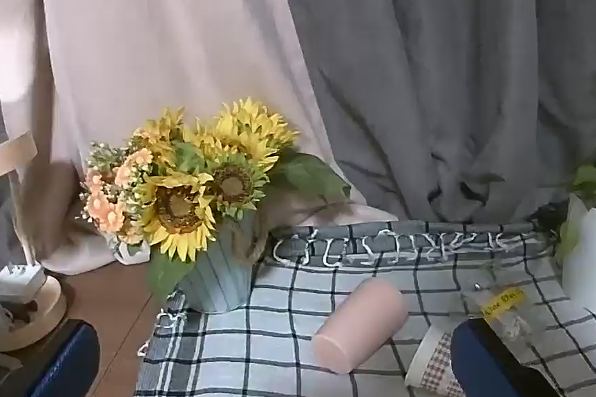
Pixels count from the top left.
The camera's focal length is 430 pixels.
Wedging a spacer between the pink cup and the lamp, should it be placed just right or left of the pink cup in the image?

Left

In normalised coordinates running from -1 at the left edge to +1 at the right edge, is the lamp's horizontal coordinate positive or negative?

Negative

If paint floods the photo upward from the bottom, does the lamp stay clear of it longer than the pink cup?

Yes

